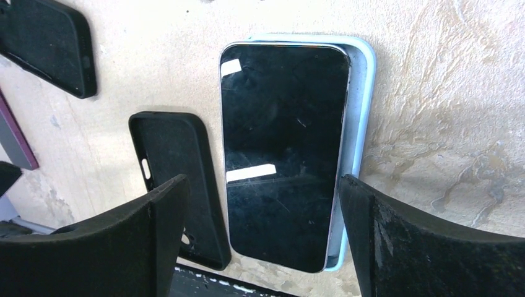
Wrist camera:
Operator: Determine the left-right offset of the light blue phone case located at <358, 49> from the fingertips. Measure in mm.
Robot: Roughly 43 mm right.
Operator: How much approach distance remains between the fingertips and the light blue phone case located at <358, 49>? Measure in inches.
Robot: Roughly 1.3 in.
